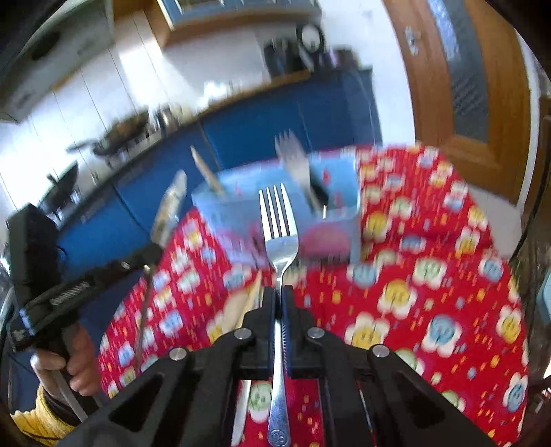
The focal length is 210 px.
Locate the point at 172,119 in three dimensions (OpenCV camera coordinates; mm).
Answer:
(-549, -633, 892)

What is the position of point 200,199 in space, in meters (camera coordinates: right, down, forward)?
(-0.090, -0.047, 0.238)

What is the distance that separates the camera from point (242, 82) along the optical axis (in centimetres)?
109.3

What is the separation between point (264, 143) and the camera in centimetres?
84.7

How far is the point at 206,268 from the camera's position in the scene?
31.4 centimetres

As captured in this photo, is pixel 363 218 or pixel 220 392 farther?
pixel 363 218

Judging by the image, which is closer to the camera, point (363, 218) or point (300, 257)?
point (300, 257)

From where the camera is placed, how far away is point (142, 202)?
0.643 metres

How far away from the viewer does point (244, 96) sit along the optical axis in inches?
27.49

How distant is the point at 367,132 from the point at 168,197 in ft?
4.807

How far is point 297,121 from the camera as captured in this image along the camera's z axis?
89.3 cm

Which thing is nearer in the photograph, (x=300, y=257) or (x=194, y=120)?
(x=300, y=257)

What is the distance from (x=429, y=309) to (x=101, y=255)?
0.919 metres

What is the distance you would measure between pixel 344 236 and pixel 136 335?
33.0 cm

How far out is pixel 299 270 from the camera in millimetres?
251

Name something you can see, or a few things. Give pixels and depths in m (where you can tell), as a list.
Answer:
- steel fork (279, 233): 0.140 m
- box (331, 213)
- red smiley tablecloth (430, 275): 0.175 m
- wok (121, 133): 0.596 m

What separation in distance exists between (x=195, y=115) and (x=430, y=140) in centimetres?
139.9

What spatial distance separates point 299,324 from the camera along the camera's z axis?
0.086 metres
